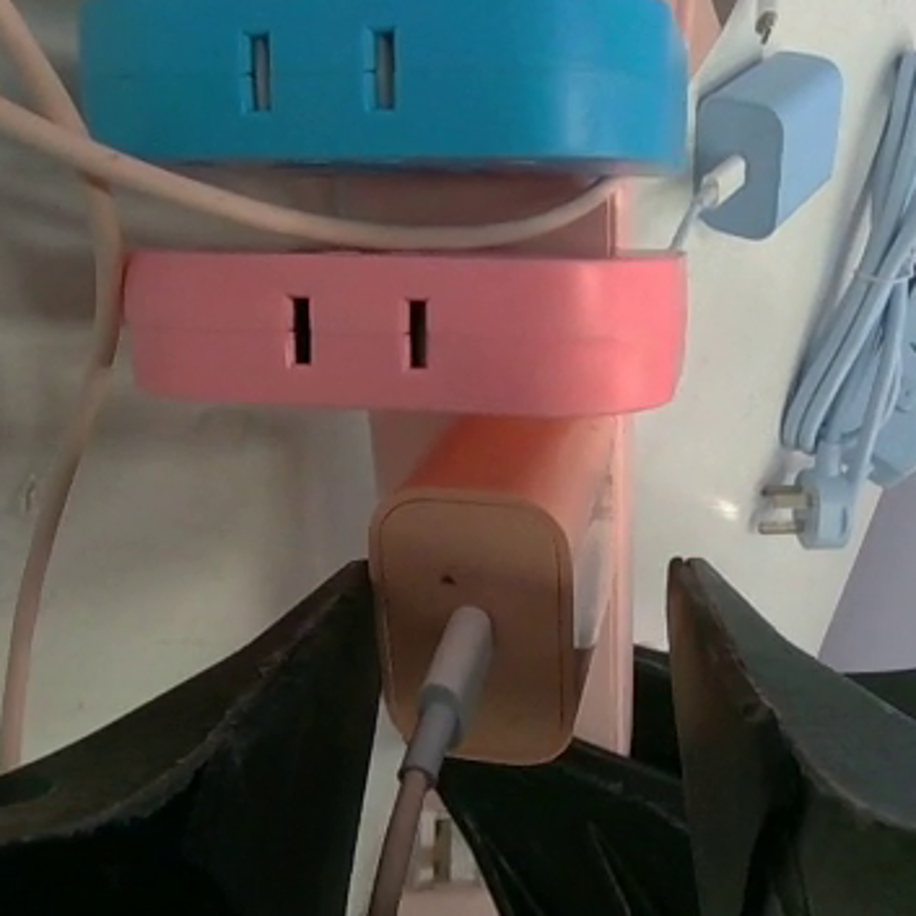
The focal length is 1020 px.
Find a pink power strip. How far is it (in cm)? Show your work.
Position in the image: (455, 336)
Edge pixels: (130, 332), (683, 336)
Span in pixels = √((683 - 130)² + (336 - 332)²) = 553 px
Actual span ≈ 6.4 cm
Depth = focal length × actual span / span in pixels = 1020 × 6.4 / 553 = 11.8 cm
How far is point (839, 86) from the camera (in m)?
0.299
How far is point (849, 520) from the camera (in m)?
0.437
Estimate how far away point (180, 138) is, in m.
0.106
